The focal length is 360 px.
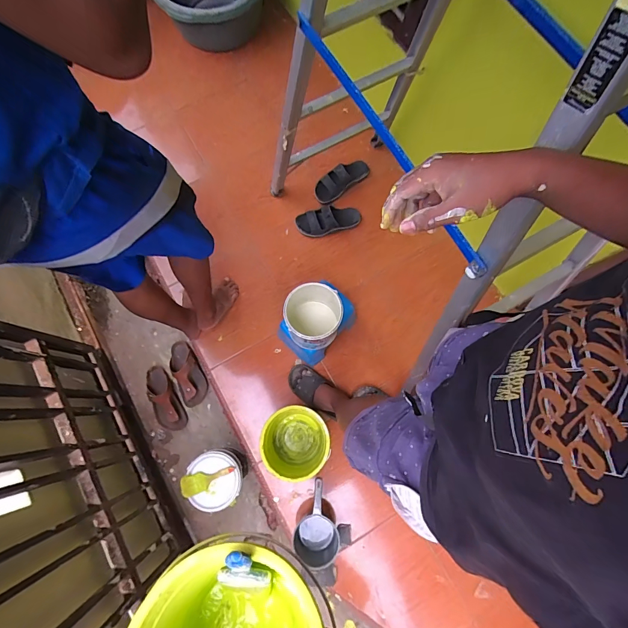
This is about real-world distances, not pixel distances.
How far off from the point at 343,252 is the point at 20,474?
131.9 centimetres

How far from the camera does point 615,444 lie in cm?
19.1

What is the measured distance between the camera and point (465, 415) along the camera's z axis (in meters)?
0.369

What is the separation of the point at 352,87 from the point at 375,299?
39.01 inches

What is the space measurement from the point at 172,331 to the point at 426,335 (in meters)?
1.113

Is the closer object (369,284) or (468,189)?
(468,189)

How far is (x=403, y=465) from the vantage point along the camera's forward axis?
0.535 meters

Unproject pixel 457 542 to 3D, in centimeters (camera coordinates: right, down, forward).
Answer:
(16.9, 26.9, 42.0)

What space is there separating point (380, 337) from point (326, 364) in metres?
0.278

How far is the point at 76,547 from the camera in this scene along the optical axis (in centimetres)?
86.1

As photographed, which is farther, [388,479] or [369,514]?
[369,514]

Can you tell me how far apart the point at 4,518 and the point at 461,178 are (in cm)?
109.3

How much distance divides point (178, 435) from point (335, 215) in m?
1.149

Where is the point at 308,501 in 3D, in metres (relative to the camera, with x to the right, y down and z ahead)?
(-0.019, 0.709, 1.347)

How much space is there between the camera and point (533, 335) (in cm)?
31.7

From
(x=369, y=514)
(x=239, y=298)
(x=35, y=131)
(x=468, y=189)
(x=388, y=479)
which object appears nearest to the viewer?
(x=468, y=189)

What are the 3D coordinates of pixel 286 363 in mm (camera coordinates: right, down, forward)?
(-113, 206, 1477)

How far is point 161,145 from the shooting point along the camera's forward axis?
2.078 metres

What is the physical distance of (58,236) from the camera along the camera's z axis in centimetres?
54.7

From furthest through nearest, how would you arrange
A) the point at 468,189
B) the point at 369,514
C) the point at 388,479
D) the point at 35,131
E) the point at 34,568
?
the point at 369,514
the point at 34,568
the point at 388,479
the point at 35,131
the point at 468,189

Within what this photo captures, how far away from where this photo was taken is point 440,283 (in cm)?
161.4

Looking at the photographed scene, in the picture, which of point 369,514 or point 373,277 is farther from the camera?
point 373,277

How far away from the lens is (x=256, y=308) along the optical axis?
62.10 inches
